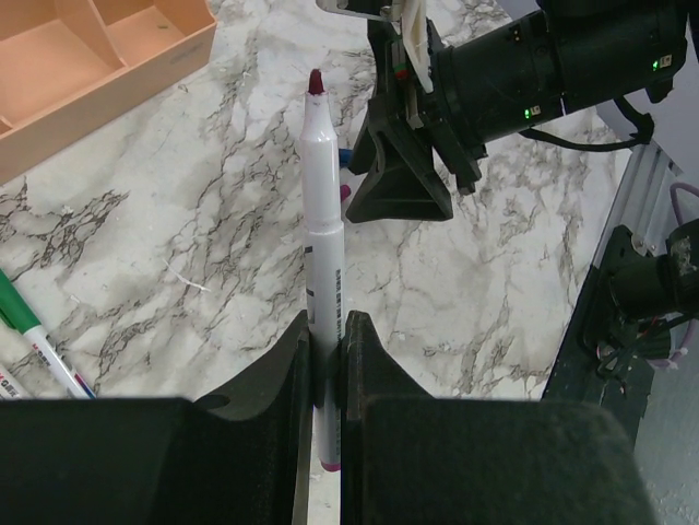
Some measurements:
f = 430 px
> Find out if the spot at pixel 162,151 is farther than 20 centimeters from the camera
Yes.
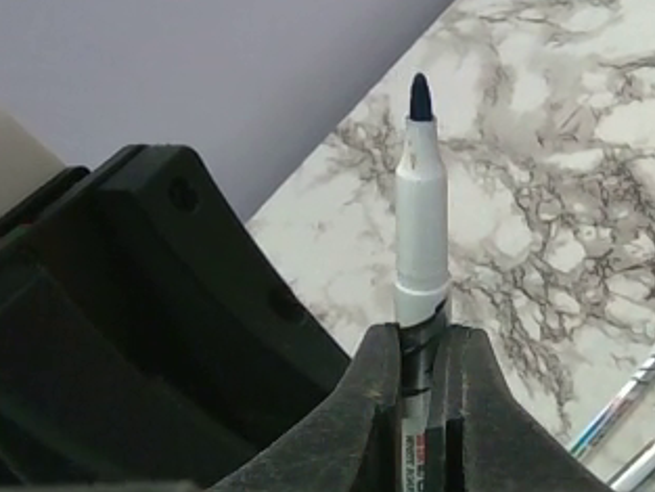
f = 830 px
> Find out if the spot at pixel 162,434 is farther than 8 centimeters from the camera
Yes.
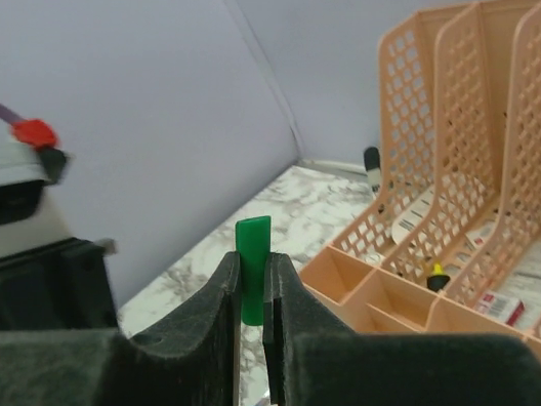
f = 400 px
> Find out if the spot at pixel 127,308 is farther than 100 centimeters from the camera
No.
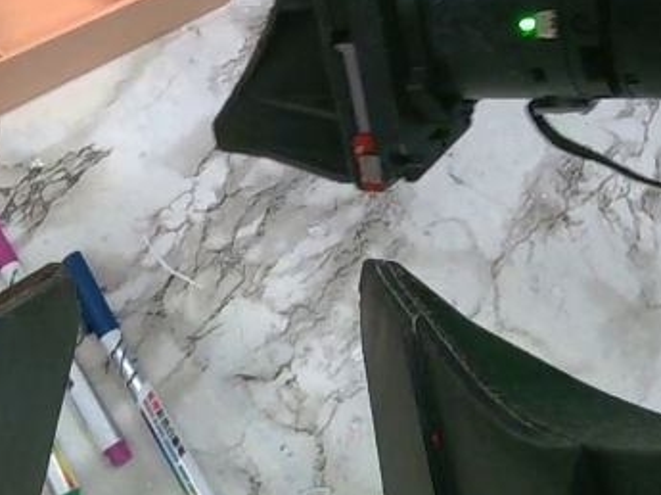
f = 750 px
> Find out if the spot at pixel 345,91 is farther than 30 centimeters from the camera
No.
